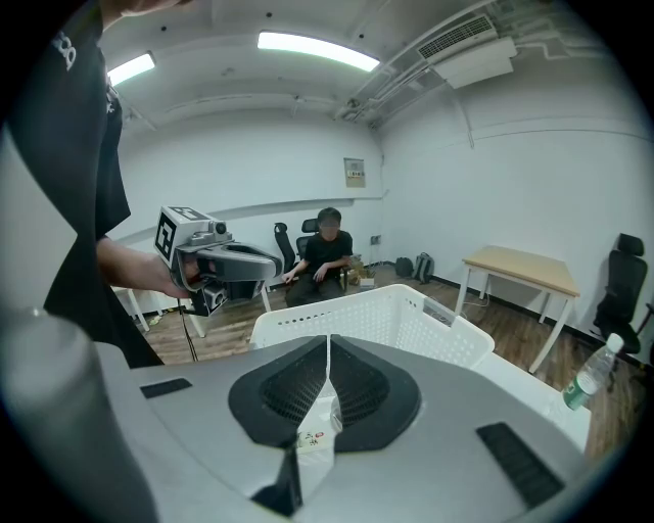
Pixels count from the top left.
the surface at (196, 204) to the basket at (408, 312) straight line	2.88 m
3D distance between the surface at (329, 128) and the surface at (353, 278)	2.77 m
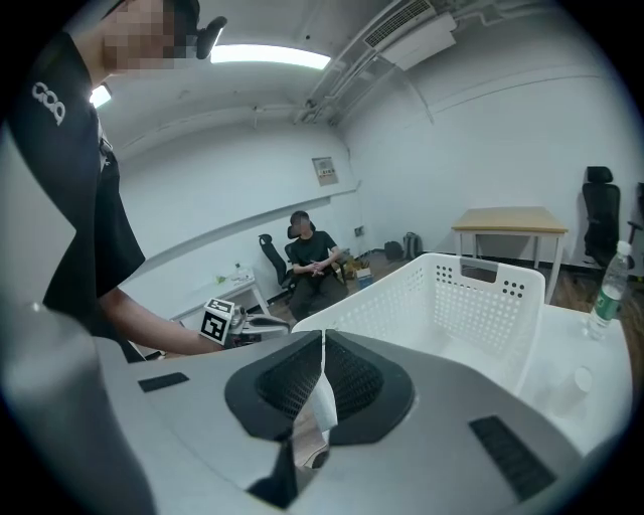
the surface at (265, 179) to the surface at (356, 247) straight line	2.26 m
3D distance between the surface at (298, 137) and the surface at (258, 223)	1.82 m
